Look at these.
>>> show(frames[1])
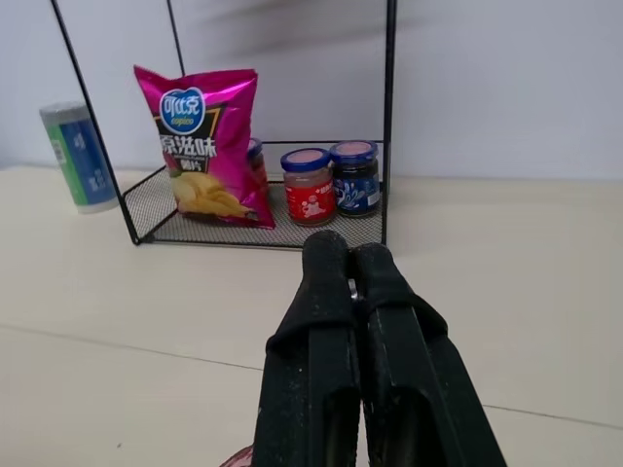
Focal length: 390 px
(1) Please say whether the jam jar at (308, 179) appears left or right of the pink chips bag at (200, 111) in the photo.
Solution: Right.
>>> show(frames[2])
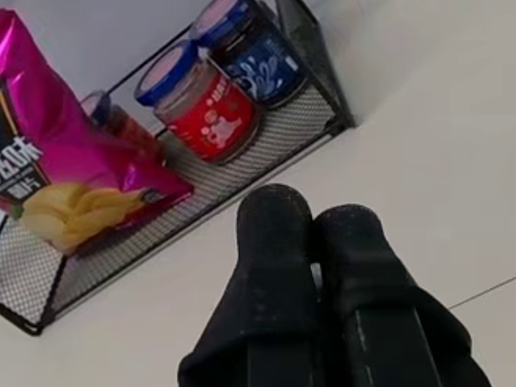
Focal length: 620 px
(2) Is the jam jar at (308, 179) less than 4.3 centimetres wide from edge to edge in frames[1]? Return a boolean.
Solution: False
